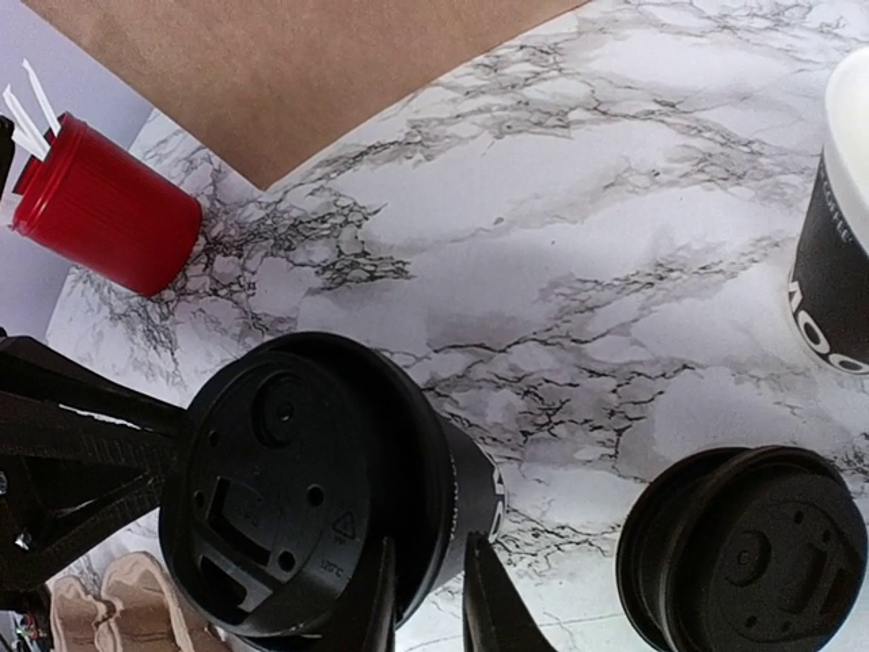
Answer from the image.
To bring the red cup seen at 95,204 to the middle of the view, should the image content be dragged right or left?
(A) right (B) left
(A)
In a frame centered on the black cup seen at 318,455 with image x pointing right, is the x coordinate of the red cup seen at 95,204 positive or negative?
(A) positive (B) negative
(B)
